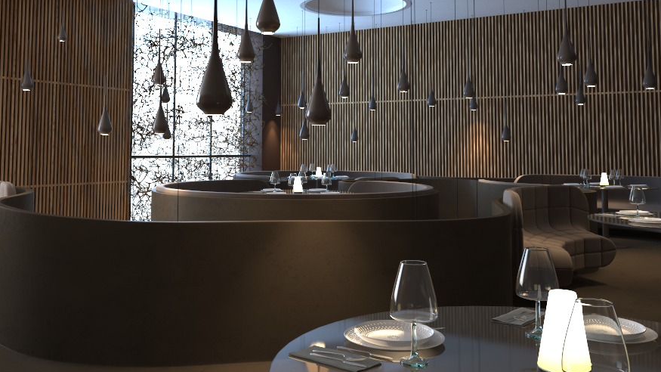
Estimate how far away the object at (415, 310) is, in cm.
201.0
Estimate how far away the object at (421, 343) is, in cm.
223.1
